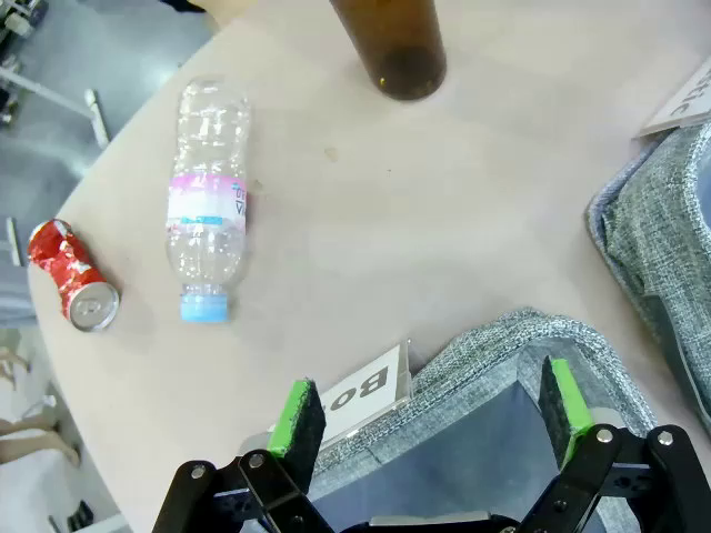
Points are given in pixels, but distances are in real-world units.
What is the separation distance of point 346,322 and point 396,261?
0.166 ft

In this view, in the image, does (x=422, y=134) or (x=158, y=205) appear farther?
(x=158, y=205)

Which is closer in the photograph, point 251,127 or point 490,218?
point 490,218

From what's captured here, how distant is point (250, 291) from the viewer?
27.8cm

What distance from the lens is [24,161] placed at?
182.5cm

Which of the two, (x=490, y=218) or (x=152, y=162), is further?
(x=152, y=162)

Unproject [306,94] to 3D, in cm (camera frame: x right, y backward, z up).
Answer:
(-3.8, -28.0, 13.3)

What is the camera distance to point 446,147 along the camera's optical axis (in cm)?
24.8

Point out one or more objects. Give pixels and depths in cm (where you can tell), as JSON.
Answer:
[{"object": "red dented can", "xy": [70, 278], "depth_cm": 29.1}, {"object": "blue-capped clear bottle", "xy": [206, 200]}]

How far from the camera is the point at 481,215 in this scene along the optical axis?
9.41 inches

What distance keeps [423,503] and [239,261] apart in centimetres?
20.3

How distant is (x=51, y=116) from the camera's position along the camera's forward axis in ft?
5.80

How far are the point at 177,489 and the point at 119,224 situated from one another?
0.31 metres

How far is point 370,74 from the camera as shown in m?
0.25

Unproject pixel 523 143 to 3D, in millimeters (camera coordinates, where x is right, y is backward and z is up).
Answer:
(107, -234, 82)

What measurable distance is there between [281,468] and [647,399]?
8.97 inches

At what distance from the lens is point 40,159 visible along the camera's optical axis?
1.76 m

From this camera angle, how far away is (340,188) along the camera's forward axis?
26.6cm
